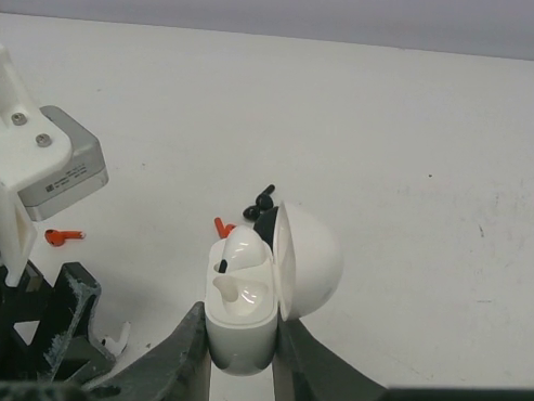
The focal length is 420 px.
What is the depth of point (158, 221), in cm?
38.1
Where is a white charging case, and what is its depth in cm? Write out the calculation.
Pixel: (287, 281)
Edge pixels: (209, 339), (317, 221)
Apparent size = √((317 - 209)² + (339 - 221)²) = 160 px
Physical size ≈ 4.5 cm
Distance = focal length × physical size / apparent size = 420 × 4.5 / 160 = 11.8 cm
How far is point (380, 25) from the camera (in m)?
0.542
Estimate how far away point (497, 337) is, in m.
0.284
